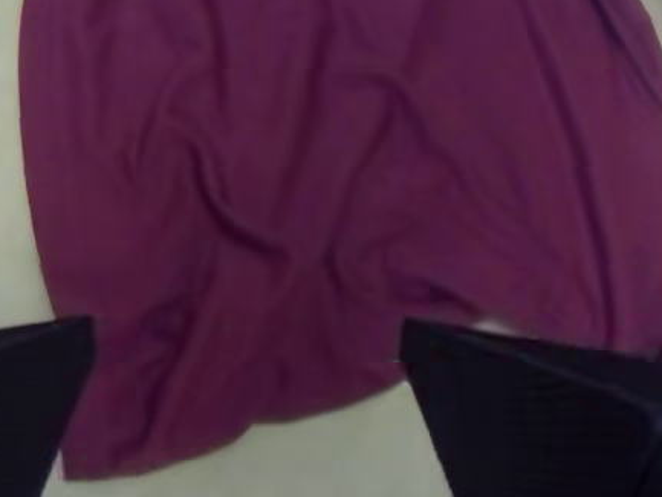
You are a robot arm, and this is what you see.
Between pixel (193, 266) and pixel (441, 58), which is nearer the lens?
Pixel (193, 266).
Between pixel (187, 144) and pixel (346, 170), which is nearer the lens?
Pixel (187, 144).
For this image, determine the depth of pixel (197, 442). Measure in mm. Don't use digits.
Two hundred forty-three millimetres.
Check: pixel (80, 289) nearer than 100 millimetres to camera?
No.
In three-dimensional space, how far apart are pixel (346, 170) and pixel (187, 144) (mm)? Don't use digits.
Eighty-nine millimetres.
